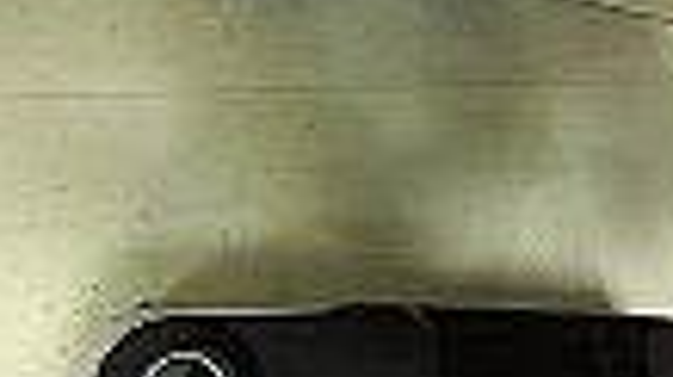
**Compare the depth of point <213, 151> and point <663, 336>. Which is farther? Return JSON.**
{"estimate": "point <213, 151>"}

**Distance from camera: which is greater, point <484, 231> or point <151, 275>? Return JSON.**
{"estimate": "point <484, 231>"}

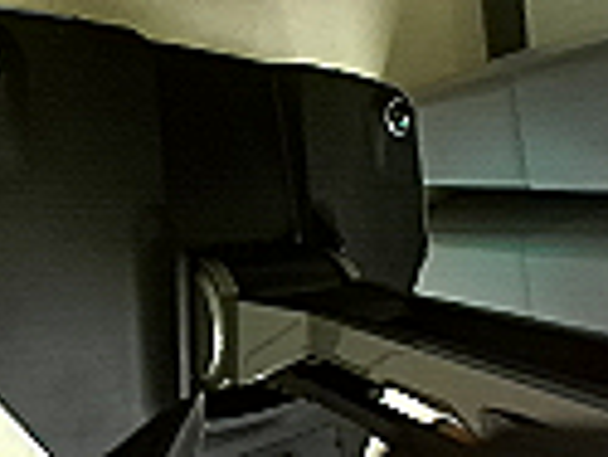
**Compare the depth of point <527, 192> and point <279, 133>. Which is farther? Return JSON.**
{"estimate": "point <527, 192>"}

**Distance from camera: which is greater, point <274, 352> or point <459, 89>? Return JSON.**
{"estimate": "point <459, 89>"}

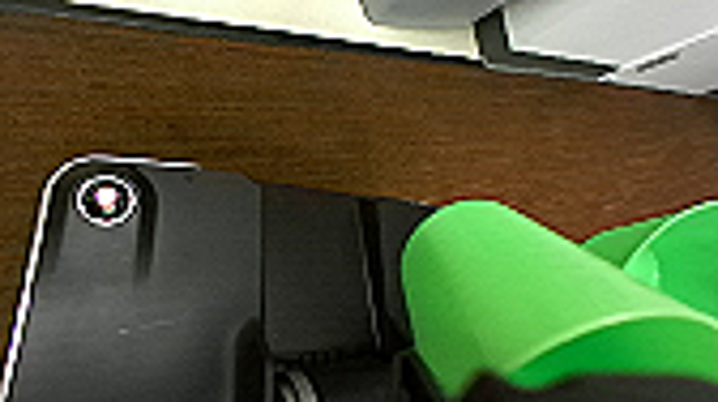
**Compare the depth of point <245, 263> and point <591, 198>. Which is farther? Return JSON.**
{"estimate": "point <591, 198>"}

**Distance from camera: which is greater, point <211, 194> or point <506, 121>? Return JSON.**
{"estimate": "point <506, 121>"}

